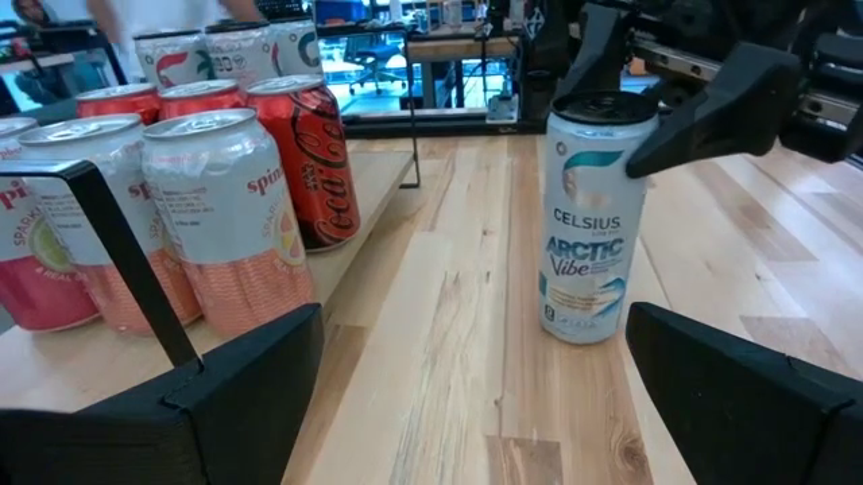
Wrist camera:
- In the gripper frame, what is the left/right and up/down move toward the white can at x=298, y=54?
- Shift 13.5cm left and 8.7cm up.
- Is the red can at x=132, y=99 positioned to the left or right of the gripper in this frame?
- Pretty sure it's left.
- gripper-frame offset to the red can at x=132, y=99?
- It's 22.2cm left, 5.1cm up and 22.1cm forward in the gripper's frame.
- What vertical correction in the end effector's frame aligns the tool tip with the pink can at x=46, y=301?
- You'd move 6.4cm down.
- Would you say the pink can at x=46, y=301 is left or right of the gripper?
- The pink can at x=46, y=301? left.
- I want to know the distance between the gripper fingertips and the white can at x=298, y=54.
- 36.9cm in a straight line.
